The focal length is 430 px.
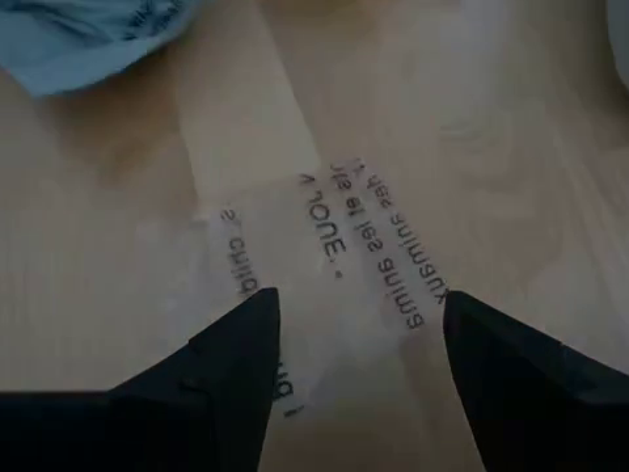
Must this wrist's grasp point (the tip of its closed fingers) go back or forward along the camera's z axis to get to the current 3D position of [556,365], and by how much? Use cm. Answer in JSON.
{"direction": "back", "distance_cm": 4.2}

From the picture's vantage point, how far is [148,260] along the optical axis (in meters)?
0.128

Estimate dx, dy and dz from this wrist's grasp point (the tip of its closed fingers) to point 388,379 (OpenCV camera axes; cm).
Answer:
(0.8, 1.9, 0.4)

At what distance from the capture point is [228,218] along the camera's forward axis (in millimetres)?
135

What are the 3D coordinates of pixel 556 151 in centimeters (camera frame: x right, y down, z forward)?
(8.5, -3.0, 14.8)

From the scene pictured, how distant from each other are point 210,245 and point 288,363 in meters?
0.043

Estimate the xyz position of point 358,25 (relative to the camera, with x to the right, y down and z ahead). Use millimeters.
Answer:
(18, -88, 177)

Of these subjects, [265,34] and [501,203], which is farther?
[265,34]

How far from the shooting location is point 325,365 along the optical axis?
11.4 centimetres

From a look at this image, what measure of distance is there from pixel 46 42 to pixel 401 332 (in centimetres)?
15.9

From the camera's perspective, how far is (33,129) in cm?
15.1

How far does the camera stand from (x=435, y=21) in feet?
0.586

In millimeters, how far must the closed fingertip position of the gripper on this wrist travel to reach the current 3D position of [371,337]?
13

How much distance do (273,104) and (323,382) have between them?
0.099 m

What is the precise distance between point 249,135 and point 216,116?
0.050ft

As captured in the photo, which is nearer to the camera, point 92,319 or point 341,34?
point 92,319

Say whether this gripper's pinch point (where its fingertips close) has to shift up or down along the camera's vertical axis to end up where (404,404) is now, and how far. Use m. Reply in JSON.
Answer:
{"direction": "down", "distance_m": 0.025}

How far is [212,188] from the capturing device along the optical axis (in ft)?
0.458

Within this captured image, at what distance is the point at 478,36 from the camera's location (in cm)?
17.5

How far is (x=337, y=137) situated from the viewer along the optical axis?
0.491ft

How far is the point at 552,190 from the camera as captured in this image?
14.0cm

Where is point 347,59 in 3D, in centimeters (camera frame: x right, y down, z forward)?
(1.3, -6.9, 16.8)

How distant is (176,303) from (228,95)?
0.081 metres

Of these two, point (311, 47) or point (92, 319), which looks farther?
point (311, 47)

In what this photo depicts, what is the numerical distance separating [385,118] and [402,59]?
0.032 meters
